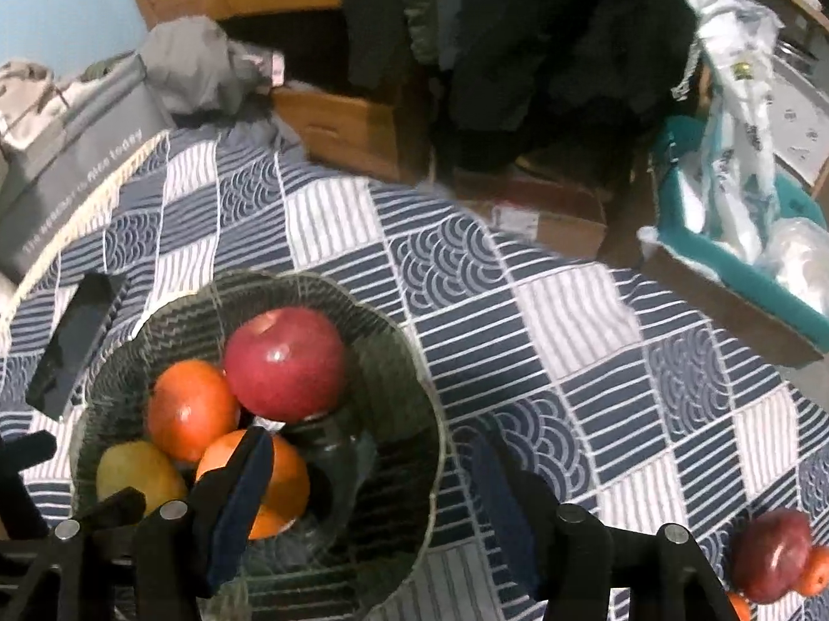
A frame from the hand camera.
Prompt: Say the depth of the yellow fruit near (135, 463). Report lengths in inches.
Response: 7.2 in, roughly.

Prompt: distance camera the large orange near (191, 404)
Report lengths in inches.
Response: It's about 8.0 in away.

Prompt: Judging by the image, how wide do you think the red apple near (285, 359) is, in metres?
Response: Maybe 0.069 m.

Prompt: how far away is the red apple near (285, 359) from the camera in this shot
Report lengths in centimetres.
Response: Roughly 20.3 cm.

